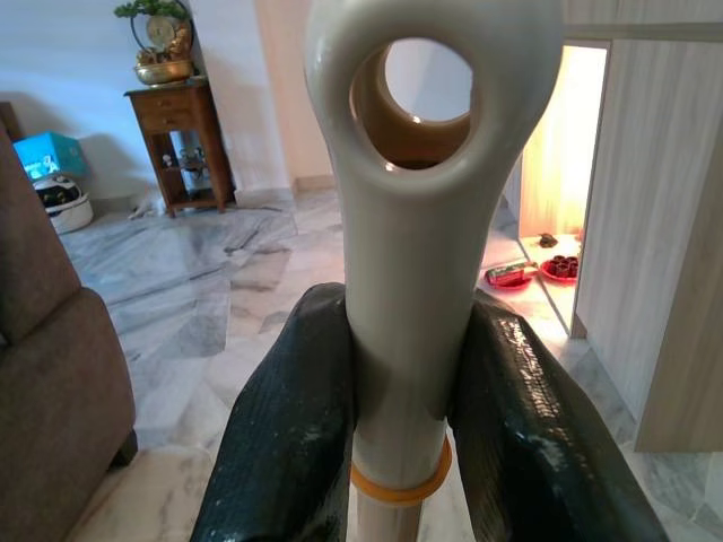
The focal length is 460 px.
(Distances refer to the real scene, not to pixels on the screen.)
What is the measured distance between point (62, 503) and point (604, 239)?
1.194 meters

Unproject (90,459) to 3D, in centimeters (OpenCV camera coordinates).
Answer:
(-54.5, 37.6, 90.7)

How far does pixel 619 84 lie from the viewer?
2.900 ft

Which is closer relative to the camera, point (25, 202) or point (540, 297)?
point (25, 202)

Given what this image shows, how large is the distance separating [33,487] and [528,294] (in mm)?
1316

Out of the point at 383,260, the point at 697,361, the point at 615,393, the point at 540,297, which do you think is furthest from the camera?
the point at 540,297

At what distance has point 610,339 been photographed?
101.4cm

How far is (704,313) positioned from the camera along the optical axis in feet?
2.502

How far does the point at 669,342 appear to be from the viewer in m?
0.794

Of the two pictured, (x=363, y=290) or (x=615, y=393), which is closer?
(x=363, y=290)

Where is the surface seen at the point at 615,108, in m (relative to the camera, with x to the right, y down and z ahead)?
(0.490, -0.316, 0.905)

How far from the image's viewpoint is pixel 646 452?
0.921 metres

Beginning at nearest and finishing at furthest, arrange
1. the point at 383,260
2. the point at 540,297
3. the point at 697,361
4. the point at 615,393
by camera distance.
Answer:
the point at 383,260
the point at 697,361
the point at 615,393
the point at 540,297

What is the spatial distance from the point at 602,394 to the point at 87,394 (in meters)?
1.111

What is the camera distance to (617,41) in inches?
35.10

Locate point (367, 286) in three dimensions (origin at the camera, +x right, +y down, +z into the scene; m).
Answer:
(0.000, 0.003, 0.071)

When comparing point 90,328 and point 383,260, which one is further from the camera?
point 90,328

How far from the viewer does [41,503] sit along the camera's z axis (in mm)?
802

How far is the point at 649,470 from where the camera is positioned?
888 millimetres

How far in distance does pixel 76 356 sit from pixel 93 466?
23.4cm

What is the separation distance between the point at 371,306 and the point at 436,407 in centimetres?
2.9

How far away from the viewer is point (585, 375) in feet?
3.712
